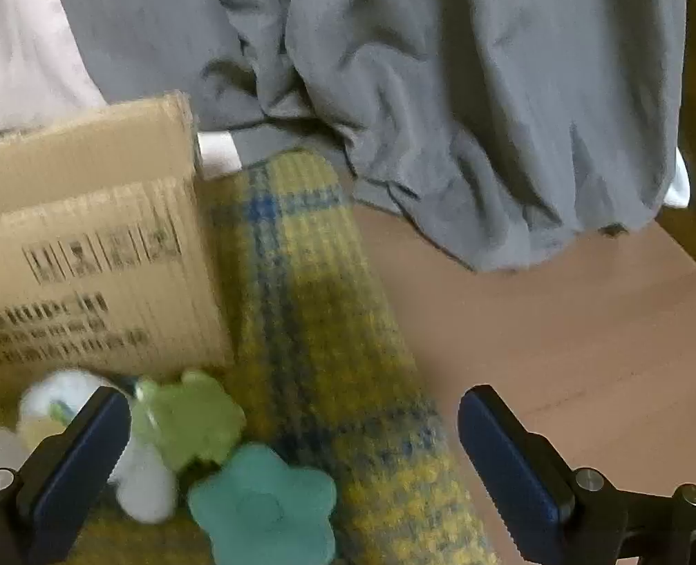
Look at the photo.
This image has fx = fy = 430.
Tell me the distance from the viewpoint to the round wooden table seen at (597, 349).
=> 317 millimeters
Distance between the round wooden table seen at (597, 349) and the teal star toy seen at (263, 512) please
=> 290 millimeters
Find the distance between point (337, 372) and point (309, 339).
=> 35 millimeters
Find the depth of the teal star toy seen at (263, 512).
=> 192 millimeters
How far away does point (309, 339) sit from the point where this was shot?
=> 309 millimeters
What's the extra depth of point (271, 204) beyond point (405, 342)?
=> 127 millimeters
